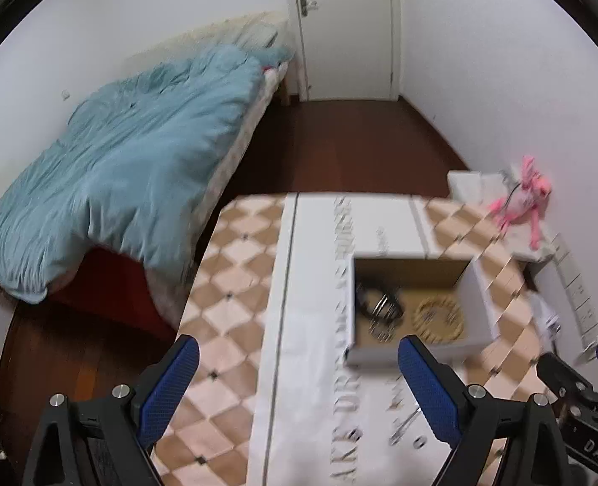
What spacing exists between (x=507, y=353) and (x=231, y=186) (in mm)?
1357

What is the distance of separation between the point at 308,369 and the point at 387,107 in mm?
2354

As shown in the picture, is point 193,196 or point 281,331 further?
point 193,196

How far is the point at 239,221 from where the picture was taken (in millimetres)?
483

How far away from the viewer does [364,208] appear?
47.6 centimetres

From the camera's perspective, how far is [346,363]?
0.29m

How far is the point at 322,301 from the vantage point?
0.36 metres

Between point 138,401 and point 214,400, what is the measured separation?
26.7 centimetres

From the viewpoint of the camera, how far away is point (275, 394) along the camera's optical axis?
0.28 metres

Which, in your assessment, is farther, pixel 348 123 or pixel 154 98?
pixel 348 123

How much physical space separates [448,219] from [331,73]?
216.2 centimetres

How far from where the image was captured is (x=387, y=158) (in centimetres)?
141.8

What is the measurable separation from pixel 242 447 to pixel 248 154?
5.185 ft

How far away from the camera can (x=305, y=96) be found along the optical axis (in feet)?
7.22

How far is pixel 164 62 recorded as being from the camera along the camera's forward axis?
4.464 ft

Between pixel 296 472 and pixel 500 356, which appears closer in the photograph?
pixel 296 472

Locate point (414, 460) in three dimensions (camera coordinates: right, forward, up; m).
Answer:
(0.138, 0.198, -0.249)

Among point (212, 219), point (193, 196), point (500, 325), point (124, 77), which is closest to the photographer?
point (500, 325)

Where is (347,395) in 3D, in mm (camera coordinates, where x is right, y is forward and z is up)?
(59, 267, -181)

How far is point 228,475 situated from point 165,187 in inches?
17.83

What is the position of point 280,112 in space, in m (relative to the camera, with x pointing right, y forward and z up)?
(-0.154, 2.047, 1.139)

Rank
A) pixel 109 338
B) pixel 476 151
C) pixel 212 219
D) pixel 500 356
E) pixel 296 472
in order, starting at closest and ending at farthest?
pixel 296 472
pixel 500 356
pixel 212 219
pixel 109 338
pixel 476 151

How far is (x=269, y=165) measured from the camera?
1.45 m
